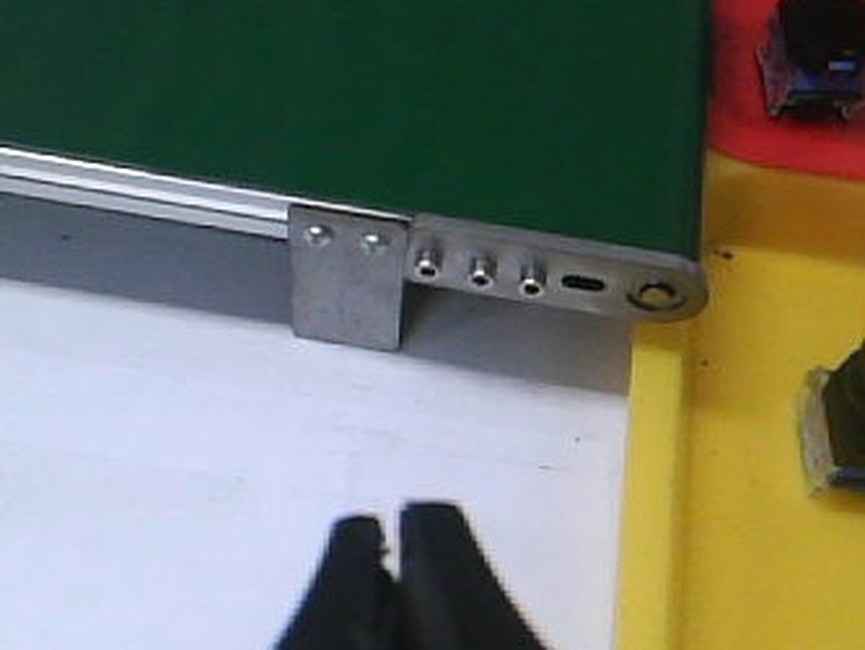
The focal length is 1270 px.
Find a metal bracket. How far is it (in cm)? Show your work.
Location: (345, 252)
Edges: (291, 273), (402, 282)
Apparent size = sqrt((402 - 291)^2 + (282 - 273)^2) = 111 px
Real size ≈ 3.3 cm
Distance = focal length * real size / apparent size = 1270 * 3.3 / 111 = 37.8 cm
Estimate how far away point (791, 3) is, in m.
0.430
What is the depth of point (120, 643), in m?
0.346
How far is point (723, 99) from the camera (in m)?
0.455
